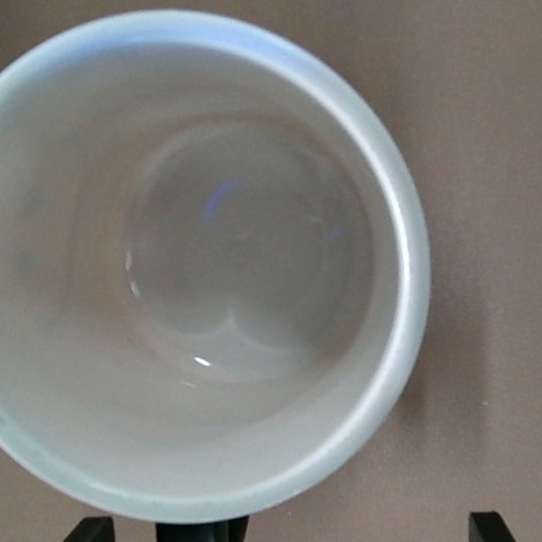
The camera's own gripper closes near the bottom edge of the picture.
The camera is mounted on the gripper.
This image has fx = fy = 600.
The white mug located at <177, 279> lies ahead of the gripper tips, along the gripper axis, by 4 centimetres.
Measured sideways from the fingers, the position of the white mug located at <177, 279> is 4 centimetres left.
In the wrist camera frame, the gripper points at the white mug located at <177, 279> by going up.
